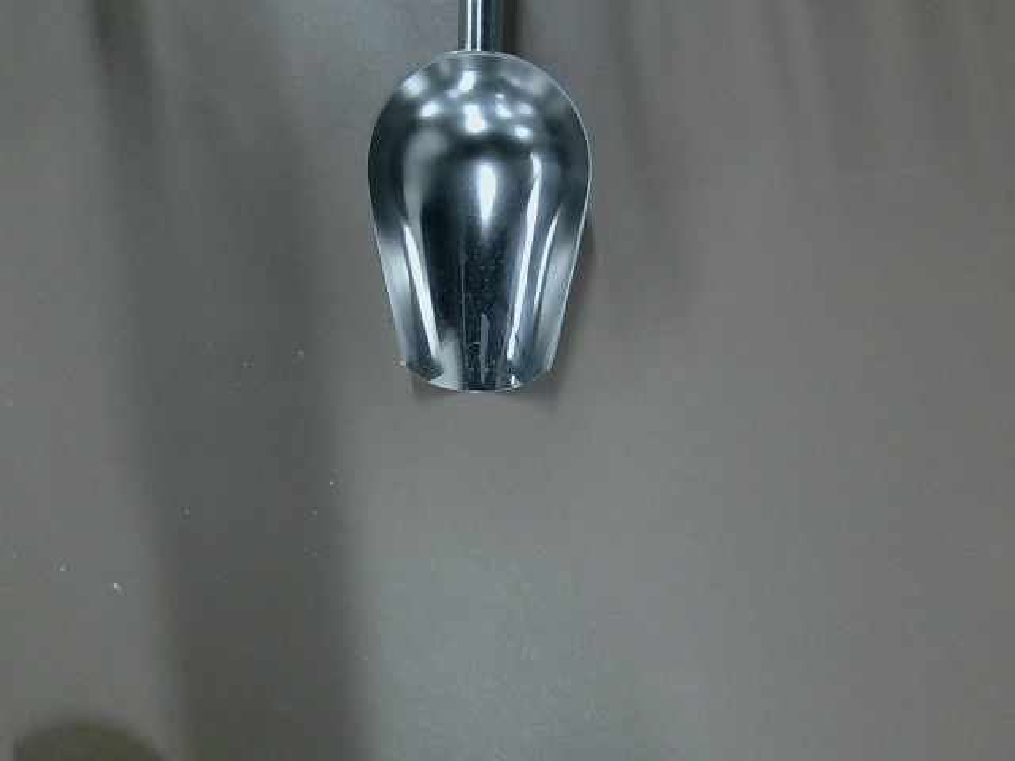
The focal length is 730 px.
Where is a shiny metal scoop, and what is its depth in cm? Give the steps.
Pixel: (481, 143)
Opposite edges: (371, 195), (587, 195)
Size in the image = 587 - 371 = 216 px
Physical size ≈ 9.3 cm
Depth = focal length · physical size / size in the image = 730 · 9.3 / 216 = 31.4 cm
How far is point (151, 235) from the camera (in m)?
0.35
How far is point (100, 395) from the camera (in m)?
0.35
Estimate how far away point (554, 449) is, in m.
0.35
